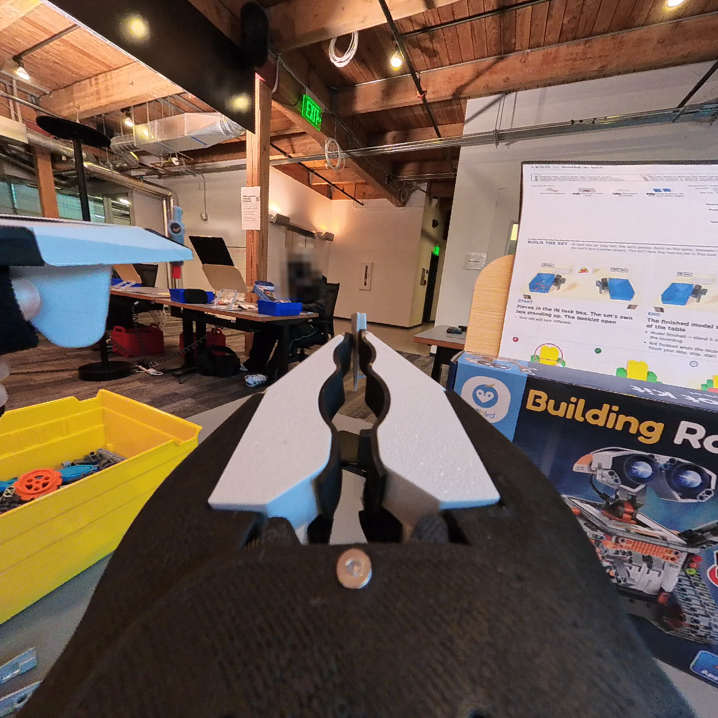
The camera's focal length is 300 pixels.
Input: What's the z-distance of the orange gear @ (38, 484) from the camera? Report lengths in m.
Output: 0.4
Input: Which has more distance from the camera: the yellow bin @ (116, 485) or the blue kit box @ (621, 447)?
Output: yellow bin
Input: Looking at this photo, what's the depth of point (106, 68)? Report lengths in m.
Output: 3.9
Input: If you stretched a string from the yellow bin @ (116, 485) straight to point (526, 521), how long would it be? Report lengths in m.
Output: 0.4
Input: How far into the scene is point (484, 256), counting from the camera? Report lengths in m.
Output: 4.2
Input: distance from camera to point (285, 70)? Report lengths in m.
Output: 3.2
